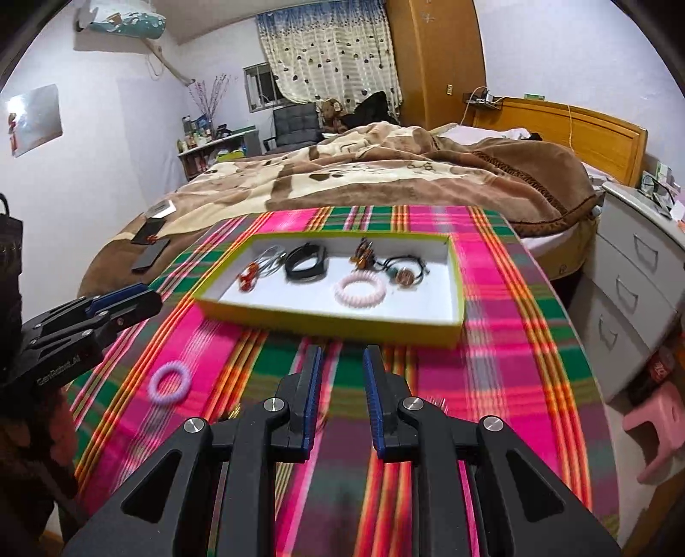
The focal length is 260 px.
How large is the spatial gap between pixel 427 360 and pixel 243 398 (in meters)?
0.160

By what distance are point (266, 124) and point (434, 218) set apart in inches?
102.58

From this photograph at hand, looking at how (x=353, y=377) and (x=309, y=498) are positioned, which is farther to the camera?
(x=353, y=377)

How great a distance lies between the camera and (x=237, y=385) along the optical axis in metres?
0.209

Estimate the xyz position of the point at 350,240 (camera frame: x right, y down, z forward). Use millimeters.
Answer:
(13, -61, 342)

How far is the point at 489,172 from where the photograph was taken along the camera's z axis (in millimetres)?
772

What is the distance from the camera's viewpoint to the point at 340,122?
2.105 m

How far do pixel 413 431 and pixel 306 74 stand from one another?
2.883 meters

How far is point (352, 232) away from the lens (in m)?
0.340

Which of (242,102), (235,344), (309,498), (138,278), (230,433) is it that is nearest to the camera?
(230,433)

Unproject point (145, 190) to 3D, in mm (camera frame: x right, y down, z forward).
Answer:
(-1555, -768, 1568)

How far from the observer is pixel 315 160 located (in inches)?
42.78

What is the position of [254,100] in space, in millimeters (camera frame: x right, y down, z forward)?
(-911, -1967, 2154)

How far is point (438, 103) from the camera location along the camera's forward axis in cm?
153.9

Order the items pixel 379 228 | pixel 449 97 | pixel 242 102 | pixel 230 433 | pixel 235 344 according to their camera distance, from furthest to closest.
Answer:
pixel 242 102 > pixel 449 97 > pixel 379 228 > pixel 235 344 > pixel 230 433

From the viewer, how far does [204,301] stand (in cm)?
25.9

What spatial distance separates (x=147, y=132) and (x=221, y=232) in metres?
2.071

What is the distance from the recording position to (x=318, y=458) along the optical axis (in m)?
0.154

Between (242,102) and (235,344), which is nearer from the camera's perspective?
(235,344)

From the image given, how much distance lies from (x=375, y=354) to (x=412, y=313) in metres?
0.150

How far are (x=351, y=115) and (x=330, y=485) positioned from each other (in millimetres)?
2630

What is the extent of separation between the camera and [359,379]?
0.205m
